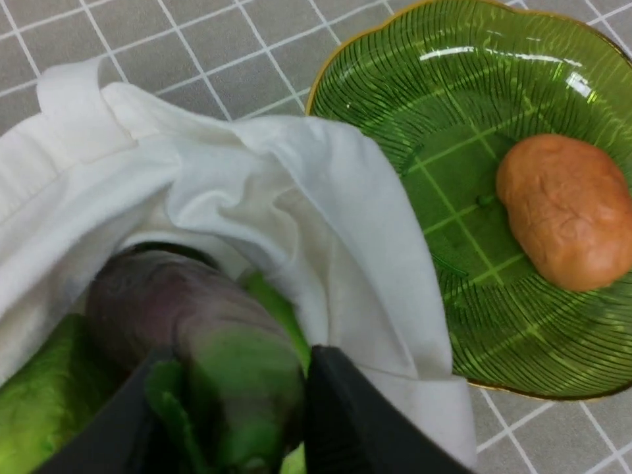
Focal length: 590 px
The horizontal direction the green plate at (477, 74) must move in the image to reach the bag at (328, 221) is left.
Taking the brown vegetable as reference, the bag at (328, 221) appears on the left side in the photo.
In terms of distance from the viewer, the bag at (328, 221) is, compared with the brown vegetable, closer.
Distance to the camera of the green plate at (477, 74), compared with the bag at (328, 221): farther.
